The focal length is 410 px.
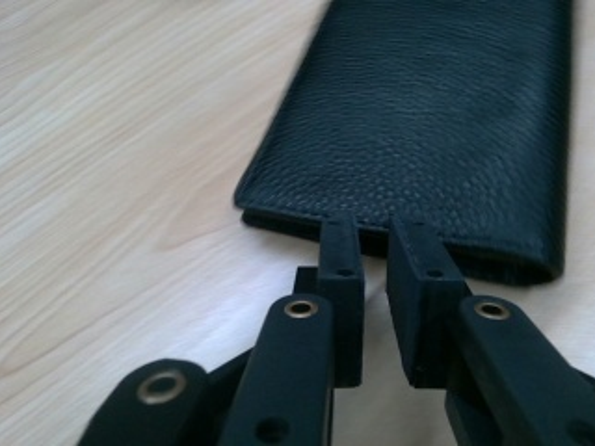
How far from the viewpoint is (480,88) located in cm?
13.6

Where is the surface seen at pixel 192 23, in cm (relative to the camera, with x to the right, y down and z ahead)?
(-5.1, -9.8, 20.2)

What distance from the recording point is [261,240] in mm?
133

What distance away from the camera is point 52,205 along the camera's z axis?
160 mm

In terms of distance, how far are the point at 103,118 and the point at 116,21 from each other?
2.73 inches

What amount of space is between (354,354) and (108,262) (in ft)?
0.33

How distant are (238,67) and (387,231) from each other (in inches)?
4.60

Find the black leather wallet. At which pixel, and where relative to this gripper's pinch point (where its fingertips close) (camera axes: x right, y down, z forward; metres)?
(423, 121), offset (0.023, -0.042, 0.021)

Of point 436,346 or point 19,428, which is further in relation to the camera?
point 19,428

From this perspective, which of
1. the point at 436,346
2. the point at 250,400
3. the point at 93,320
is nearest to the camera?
the point at 250,400

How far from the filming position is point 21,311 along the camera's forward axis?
0.458 ft

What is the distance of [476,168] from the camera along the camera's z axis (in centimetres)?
12.0

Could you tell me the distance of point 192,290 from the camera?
0.426 ft

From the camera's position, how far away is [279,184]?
0.13m

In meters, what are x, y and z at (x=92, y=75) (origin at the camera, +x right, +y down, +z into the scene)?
(-0.095, -0.069, 0.196)

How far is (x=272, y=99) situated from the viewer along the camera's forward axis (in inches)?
6.50

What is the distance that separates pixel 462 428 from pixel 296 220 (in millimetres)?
67

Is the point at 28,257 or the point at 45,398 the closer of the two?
the point at 45,398
